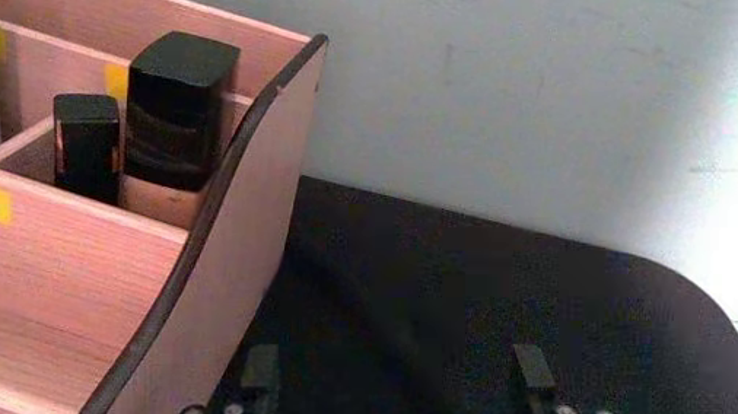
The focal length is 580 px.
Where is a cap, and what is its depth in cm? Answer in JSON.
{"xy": [178, 75], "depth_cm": 17.4}
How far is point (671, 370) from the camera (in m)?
0.33
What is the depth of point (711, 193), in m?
0.40
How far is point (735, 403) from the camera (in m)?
0.32
